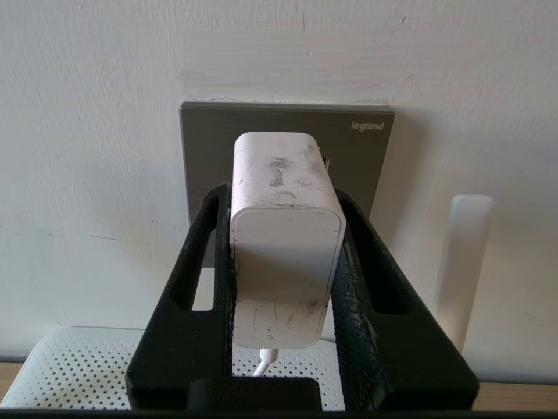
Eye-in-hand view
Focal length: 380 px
Q: Guess how far the adapter at (287,233) is from the lens. In m, please. Leave out the unit.
A: 0.099
Q: Between the router at (71,367) and the point at (555,393), which is at greater depth?
A: point at (555,393)
Q: So how far is the router at (71,367) from the adapter at (287,233)? In m, please. Leave out the unit.
A: 0.195
